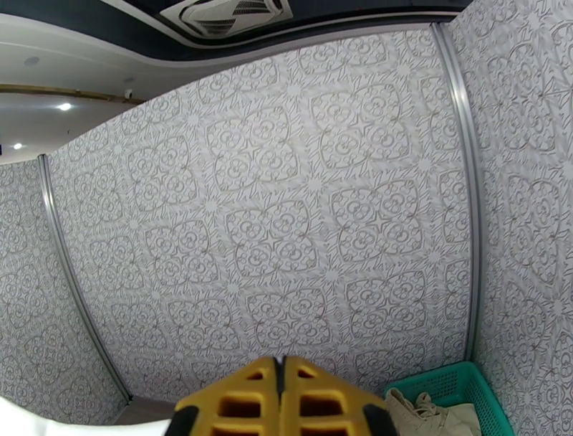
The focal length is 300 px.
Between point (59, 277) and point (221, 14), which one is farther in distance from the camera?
point (221, 14)

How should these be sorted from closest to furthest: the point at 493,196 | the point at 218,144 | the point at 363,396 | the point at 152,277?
the point at 363,396
the point at 493,196
the point at 218,144
the point at 152,277

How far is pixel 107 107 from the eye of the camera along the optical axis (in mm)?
2274

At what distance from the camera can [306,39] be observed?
2.11 metres

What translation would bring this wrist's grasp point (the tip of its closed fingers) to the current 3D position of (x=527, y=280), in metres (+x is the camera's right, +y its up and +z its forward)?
(0.437, -0.058, 0.308)

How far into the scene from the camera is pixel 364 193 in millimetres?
618

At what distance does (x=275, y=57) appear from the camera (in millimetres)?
579

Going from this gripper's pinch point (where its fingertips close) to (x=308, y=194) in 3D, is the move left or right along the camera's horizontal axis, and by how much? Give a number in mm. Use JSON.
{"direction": "right", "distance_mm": 44}

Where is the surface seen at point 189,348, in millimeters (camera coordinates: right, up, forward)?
(-282, -369, 791)

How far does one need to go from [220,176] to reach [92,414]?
95.3cm

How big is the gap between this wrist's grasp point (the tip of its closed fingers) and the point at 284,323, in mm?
661

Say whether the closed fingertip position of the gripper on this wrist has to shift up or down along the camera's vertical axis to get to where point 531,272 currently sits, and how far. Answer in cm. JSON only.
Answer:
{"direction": "down", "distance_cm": 4.2}

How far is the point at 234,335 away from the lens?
752 mm

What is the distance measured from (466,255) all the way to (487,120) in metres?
0.32

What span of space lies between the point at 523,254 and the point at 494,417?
370mm

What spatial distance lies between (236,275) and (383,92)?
531mm

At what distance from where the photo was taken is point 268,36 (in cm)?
216.3

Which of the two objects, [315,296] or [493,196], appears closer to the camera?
[493,196]

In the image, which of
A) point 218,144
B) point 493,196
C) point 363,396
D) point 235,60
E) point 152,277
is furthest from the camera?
point 235,60

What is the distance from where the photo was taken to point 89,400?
28.53 inches

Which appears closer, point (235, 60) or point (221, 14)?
point (221, 14)

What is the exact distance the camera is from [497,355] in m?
0.50

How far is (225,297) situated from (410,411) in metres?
0.52

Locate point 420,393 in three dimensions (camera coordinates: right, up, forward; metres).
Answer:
(0.360, -0.458, 0.640)

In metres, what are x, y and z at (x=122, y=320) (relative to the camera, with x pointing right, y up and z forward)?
(-0.521, -0.317, 0.816)

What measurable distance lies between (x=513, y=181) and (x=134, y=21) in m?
2.48

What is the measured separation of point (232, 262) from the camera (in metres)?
0.70
